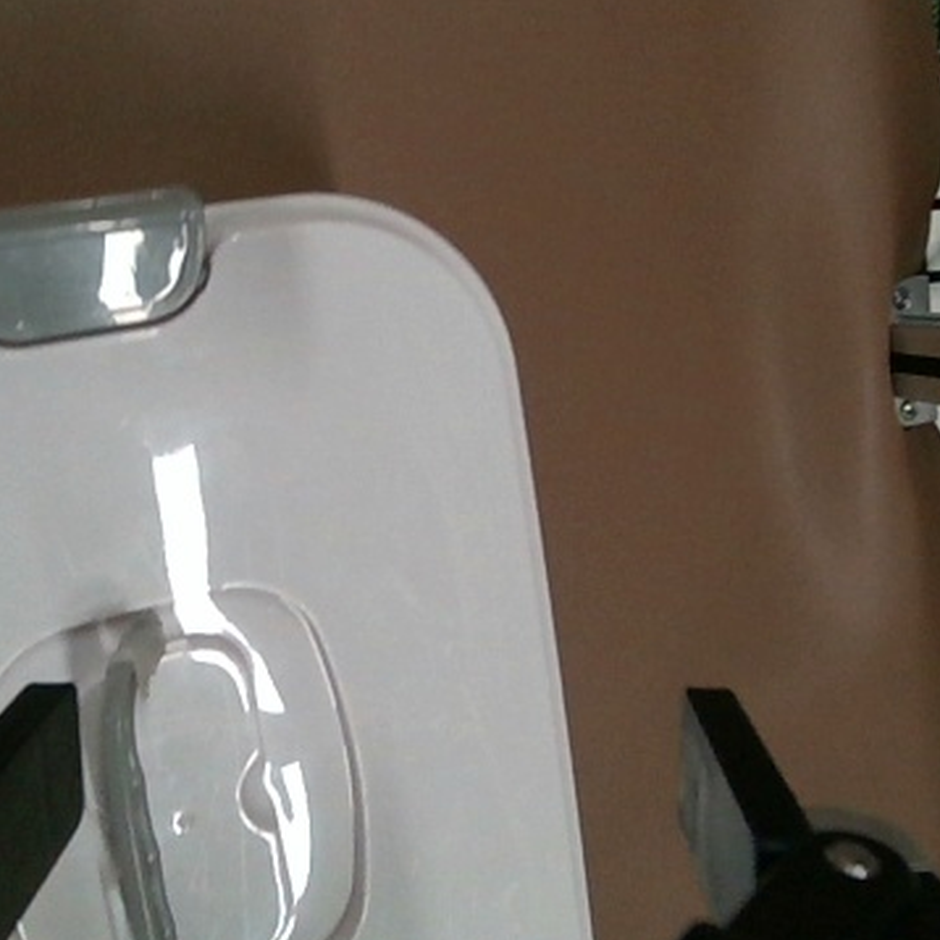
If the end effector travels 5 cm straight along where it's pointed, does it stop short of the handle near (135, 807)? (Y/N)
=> Y
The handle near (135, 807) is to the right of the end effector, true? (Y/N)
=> N
